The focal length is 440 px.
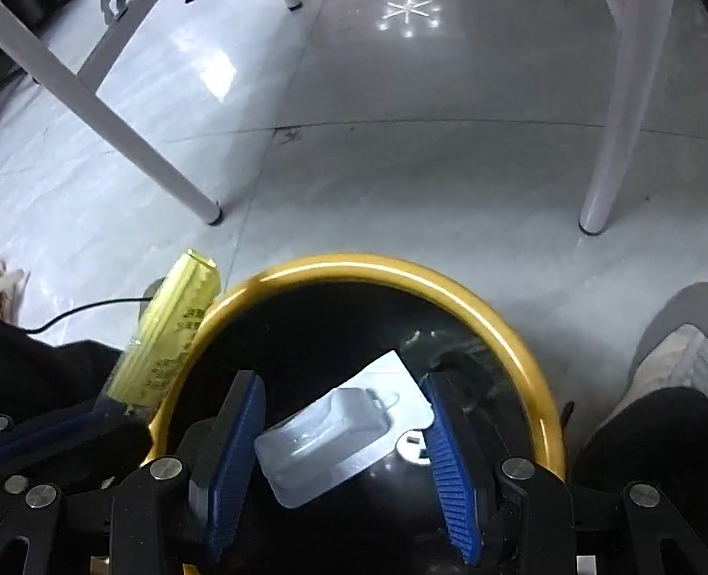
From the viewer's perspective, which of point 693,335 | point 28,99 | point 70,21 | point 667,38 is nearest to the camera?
point 693,335

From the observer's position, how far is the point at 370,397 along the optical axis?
111mm

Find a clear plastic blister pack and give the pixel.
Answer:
(342,434)

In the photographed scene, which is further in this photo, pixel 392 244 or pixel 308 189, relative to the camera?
pixel 308 189

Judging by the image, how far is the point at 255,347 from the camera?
0.934ft

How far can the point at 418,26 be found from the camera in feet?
2.057

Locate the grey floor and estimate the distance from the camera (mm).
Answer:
(402,116), 568 mm

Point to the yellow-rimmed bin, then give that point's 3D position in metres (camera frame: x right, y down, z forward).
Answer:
[470, 307], at (0.057, 0.010, 0.209)

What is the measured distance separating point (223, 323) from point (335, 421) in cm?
17.1

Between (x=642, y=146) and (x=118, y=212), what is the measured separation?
32.23 inches

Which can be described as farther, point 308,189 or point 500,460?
point 308,189

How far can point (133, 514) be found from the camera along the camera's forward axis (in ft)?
0.203

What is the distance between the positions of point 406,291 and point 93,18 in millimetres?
1722

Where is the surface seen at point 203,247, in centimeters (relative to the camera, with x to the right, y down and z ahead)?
(-21.2, -5.5, 59.3)

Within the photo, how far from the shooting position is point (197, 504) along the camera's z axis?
0.231ft

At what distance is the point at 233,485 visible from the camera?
82 millimetres

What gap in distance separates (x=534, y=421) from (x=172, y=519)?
0.545ft

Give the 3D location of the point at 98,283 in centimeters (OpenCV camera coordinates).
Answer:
(-42.5, -0.3, 64.4)

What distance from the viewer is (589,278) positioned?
42.5cm

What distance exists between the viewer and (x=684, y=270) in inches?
15.31
